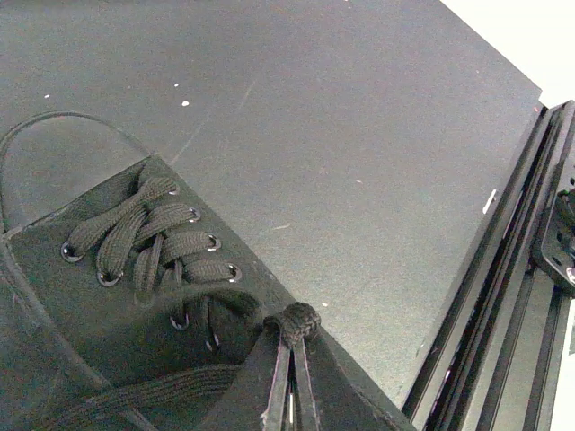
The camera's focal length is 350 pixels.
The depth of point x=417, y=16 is 48.2 centimeters.
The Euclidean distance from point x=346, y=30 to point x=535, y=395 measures 37.1 centimeters.
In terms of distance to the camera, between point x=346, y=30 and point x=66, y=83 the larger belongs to point x=346, y=30.
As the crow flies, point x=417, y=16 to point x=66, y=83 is 45.7 centimeters.
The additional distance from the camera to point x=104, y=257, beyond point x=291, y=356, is 5.6 centimeters.
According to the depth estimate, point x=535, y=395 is 23.6 centimeters from the camera.
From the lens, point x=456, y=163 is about 34.0 centimeters away.
